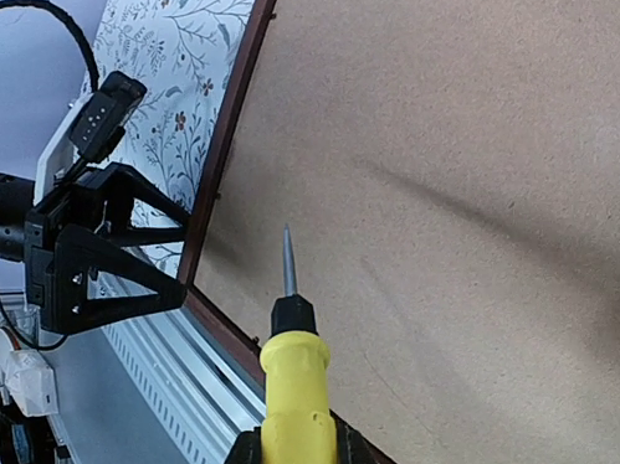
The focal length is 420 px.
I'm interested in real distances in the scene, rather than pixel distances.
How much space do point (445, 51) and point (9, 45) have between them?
2.179 ft

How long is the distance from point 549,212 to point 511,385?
7.4cm

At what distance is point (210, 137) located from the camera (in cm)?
32.1

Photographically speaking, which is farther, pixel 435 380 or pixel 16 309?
pixel 16 309

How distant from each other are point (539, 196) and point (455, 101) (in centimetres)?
5.9

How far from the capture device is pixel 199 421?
12.67 inches

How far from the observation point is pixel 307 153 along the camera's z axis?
0.243m

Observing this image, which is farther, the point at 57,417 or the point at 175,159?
the point at 57,417

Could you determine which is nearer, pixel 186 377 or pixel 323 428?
pixel 323 428

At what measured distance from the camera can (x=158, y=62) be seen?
393 mm

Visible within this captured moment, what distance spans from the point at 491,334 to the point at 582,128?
0.094 m

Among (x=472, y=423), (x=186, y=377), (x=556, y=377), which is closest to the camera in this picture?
(x=556, y=377)

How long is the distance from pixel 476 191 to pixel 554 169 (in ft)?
0.120

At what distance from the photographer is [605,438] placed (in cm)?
12.9

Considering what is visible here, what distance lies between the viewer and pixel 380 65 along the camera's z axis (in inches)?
8.25

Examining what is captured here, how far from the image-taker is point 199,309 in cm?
30.6

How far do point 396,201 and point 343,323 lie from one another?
70 millimetres

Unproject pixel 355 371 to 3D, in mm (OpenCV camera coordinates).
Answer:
(25, 74, 215)

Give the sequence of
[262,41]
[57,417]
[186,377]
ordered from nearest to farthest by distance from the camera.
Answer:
[262,41]
[186,377]
[57,417]

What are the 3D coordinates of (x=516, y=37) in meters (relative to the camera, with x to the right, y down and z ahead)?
(0.092, -0.086, 0.160)

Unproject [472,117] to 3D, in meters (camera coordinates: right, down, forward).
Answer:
(0.073, -0.051, 0.176)

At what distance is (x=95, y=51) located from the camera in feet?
1.783

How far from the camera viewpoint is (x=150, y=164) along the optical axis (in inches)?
15.25
